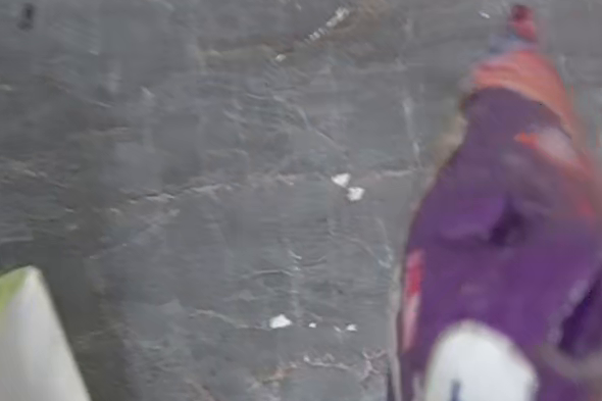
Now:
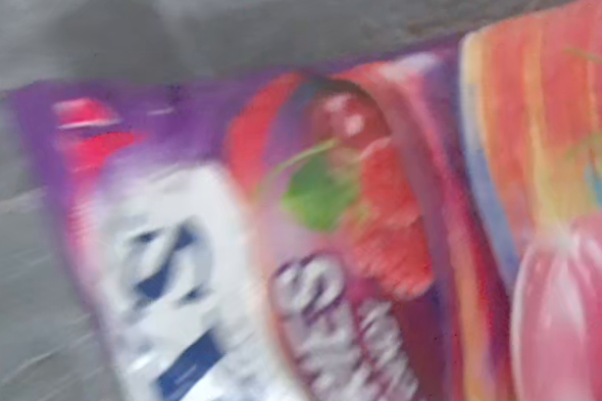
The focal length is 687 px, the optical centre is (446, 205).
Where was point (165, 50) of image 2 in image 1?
[399, 126]
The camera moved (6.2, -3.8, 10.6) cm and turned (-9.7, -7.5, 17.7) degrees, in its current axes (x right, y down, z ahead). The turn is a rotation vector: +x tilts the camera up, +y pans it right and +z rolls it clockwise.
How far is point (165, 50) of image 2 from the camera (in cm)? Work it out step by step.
Same point in image 1: (399, 126)
Lens distortion: small, but non-square pixels can throw off triangulation
Depth ≈ 14.9 cm
